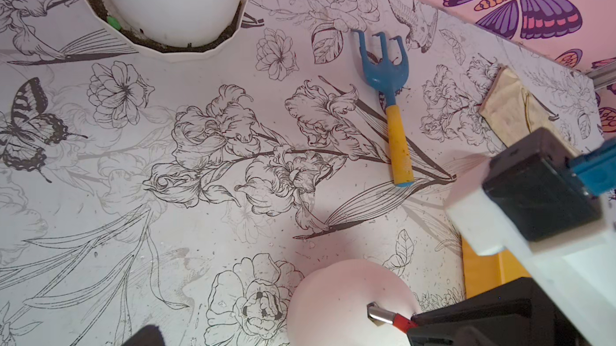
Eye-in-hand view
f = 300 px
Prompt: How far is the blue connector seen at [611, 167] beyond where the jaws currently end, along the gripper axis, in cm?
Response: 3.0

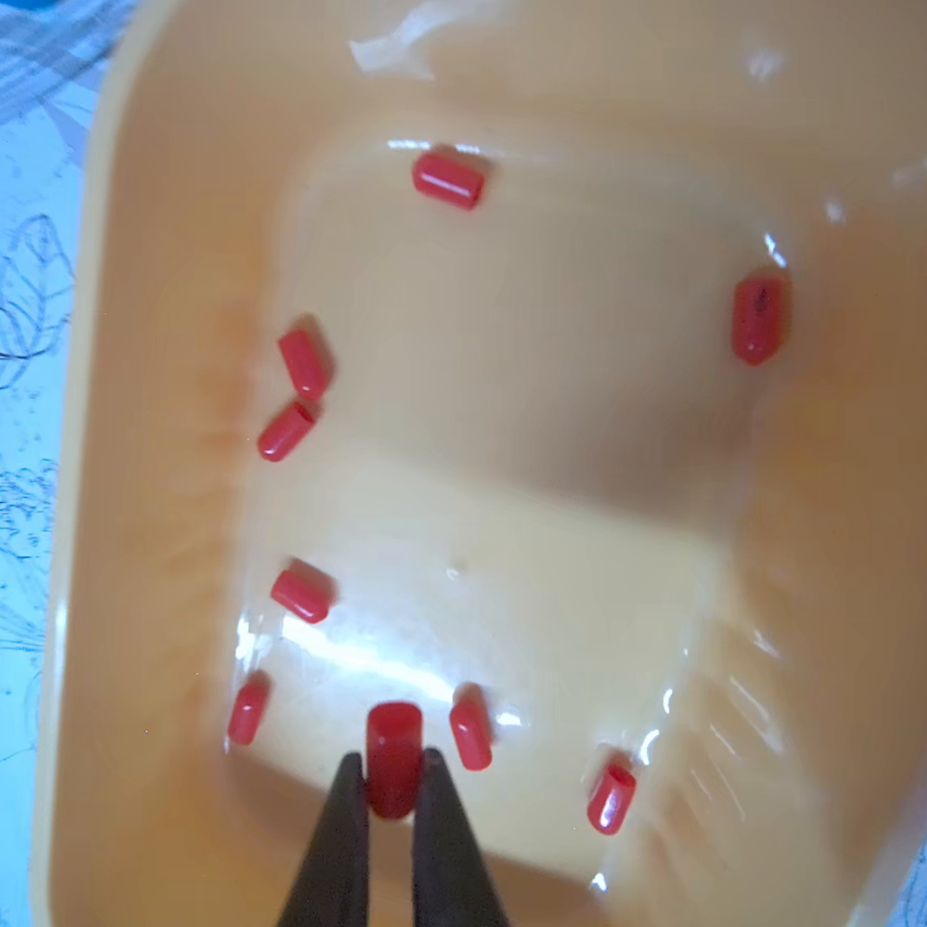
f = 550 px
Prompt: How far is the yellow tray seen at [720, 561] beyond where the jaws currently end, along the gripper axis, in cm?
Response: 6.1

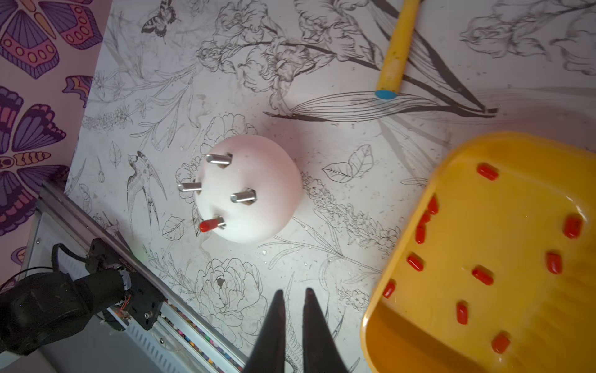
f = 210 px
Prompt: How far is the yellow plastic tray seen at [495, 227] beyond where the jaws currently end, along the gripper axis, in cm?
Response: 11.9

